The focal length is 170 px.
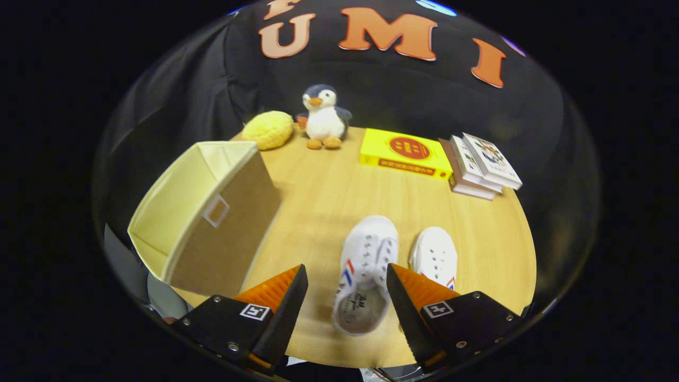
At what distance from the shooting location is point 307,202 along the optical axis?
1.173ft

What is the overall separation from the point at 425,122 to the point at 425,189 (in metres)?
0.38

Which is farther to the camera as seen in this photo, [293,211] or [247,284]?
[293,211]

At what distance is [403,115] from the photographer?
58.1 centimetres

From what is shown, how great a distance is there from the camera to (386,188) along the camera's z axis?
15.31 inches

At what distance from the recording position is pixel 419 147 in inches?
18.31

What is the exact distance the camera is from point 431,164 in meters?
0.41

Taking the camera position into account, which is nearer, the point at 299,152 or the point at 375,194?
the point at 375,194

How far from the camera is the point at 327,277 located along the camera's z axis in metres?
0.25

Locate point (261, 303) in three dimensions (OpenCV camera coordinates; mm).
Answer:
(-49, 72, 77)

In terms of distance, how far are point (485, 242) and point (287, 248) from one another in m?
0.42

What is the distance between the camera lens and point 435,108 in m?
0.51

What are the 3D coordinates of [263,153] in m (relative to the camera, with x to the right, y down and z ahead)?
(-0.251, -0.160, 0.483)

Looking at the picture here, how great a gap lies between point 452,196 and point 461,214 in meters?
0.06

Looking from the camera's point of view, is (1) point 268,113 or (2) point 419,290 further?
(1) point 268,113

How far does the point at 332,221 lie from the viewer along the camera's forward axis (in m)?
0.33

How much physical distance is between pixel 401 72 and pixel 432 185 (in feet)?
1.57

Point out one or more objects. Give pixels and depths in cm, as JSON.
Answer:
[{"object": "penguin plush toy", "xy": [323, 118], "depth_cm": 44.3}, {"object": "yellow round cushion", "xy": [269, 130], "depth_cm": 43.3}, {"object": "flat yellow box", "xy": [404, 153], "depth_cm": 43.3}, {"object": "beige fabric storage box", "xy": [207, 212], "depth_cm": 15.5}, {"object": "wooden table", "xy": [318, 201], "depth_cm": 35.8}]
